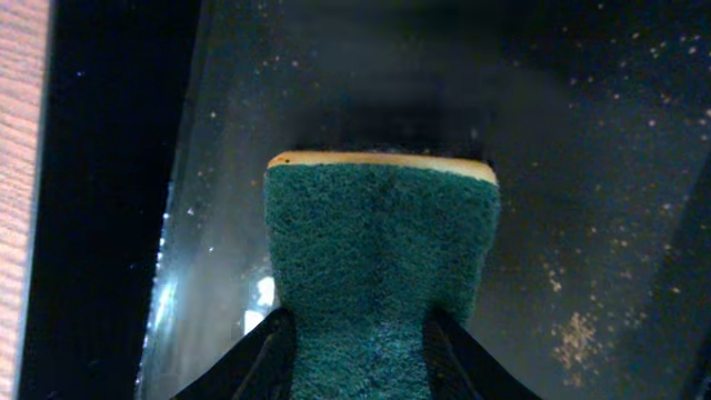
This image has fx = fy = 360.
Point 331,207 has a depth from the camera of 9.0 centimetres.
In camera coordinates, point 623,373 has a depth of 11.2 centimetres.
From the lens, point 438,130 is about 10.5 centimetres away.
